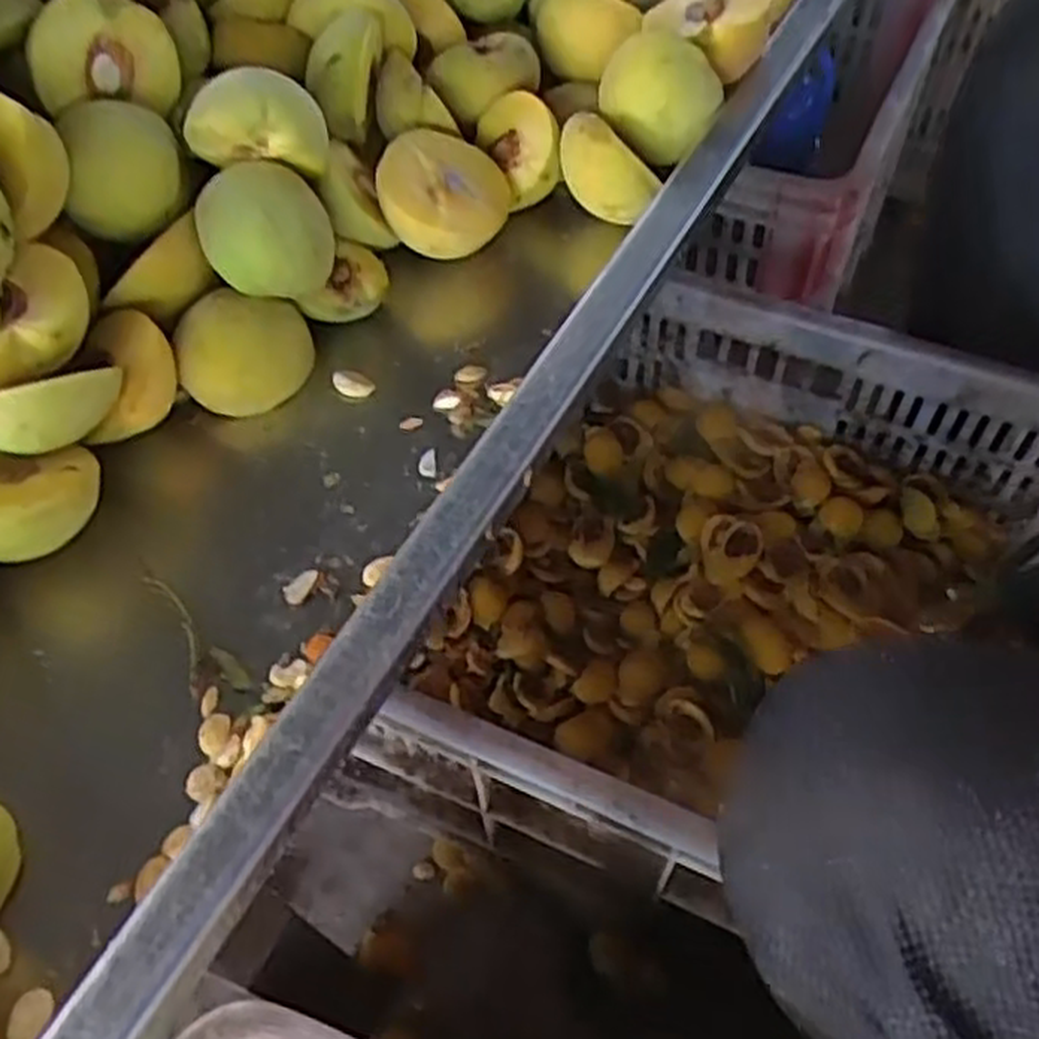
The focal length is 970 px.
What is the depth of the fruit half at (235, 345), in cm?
43.9
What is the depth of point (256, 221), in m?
0.422
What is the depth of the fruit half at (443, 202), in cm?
48.2
